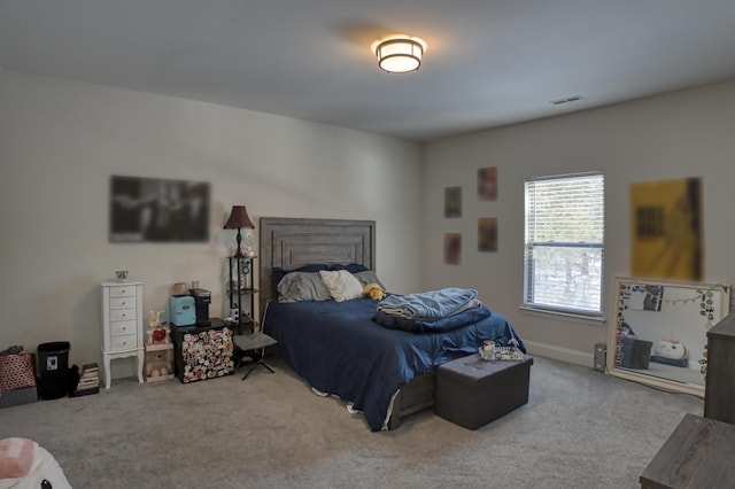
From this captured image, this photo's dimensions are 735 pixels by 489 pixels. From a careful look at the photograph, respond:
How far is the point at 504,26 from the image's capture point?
257 cm

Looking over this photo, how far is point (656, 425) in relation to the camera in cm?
296

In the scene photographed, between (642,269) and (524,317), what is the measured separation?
51.6 inches

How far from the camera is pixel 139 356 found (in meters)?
3.62

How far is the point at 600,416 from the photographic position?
309 centimetres

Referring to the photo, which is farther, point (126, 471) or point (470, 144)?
point (470, 144)

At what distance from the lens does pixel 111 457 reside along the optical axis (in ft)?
8.14

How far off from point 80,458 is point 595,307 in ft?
14.4

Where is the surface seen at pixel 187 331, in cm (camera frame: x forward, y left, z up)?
(370, 157, -76)

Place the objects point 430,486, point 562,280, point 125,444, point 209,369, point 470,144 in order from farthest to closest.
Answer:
point 470,144 → point 562,280 → point 209,369 → point 125,444 → point 430,486

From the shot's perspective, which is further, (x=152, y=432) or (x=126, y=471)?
(x=152, y=432)

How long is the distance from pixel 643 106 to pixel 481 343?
2669mm

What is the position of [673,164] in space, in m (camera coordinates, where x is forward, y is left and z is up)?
(3.74, -2.70, 0.71)

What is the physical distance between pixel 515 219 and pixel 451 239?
0.93 meters

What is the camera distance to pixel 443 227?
567 centimetres

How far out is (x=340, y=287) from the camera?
4445mm

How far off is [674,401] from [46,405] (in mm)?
4856

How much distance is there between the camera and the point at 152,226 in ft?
12.7

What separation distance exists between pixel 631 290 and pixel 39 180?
17.2ft

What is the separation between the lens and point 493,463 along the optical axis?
2.46 m

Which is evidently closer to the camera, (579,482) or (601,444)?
(579,482)

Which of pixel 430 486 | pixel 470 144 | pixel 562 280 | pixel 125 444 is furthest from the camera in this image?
pixel 470 144

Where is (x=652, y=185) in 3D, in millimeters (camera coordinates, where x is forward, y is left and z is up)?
(3855, -2600, 539)
